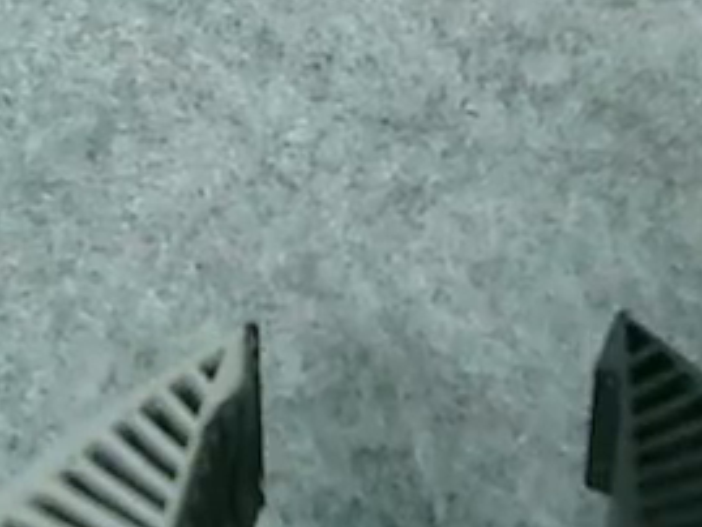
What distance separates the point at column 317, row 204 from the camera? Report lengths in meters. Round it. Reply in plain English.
The distance between the lens and the point at column 317, row 204 is 0.17 m.
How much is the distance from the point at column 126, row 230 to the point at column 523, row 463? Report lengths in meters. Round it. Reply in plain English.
Straight-line distance, the point at column 126, row 230 to the point at column 523, row 463: 0.06 m.
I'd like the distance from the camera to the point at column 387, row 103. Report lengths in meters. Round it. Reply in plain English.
The photo places the point at column 387, row 103 at a depth of 0.18 m.
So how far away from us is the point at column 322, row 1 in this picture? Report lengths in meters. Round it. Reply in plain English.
The camera sees the point at column 322, row 1 at a depth of 0.18 m.
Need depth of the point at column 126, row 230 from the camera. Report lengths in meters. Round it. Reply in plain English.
From the lens, the point at column 126, row 230 is about 0.17 m away.
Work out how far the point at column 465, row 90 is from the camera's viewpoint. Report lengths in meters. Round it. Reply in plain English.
The photo places the point at column 465, row 90 at a depth of 0.18 m.
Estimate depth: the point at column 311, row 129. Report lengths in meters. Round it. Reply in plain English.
Measured from the camera, the point at column 311, row 129 is 0.18 m away.
